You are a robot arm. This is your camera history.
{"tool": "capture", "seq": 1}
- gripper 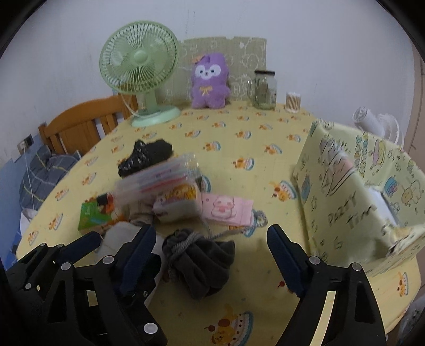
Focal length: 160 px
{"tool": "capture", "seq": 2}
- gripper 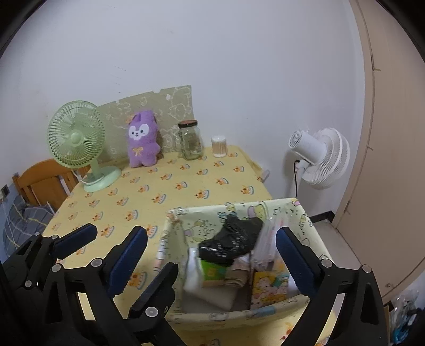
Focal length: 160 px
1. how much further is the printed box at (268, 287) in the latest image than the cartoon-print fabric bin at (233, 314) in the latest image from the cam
2.2 in
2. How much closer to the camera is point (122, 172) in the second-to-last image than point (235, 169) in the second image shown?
10.9 in
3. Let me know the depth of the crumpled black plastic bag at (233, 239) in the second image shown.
7.1 in
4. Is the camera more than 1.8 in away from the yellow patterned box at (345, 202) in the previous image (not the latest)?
Yes
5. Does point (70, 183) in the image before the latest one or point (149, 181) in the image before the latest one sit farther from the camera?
Point (70, 183) in the image before the latest one
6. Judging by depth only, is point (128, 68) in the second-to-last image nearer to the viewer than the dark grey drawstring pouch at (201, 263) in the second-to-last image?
No
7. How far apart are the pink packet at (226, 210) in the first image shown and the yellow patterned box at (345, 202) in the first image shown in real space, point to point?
4.8 in
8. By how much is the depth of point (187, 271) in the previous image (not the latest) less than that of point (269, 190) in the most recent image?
30.4 in
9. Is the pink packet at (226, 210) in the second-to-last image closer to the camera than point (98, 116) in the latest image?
Yes
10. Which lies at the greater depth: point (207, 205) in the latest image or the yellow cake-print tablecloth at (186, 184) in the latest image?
The yellow cake-print tablecloth at (186, 184) in the latest image
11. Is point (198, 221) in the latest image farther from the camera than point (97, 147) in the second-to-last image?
No
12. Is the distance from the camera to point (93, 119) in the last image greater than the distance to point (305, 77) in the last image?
No
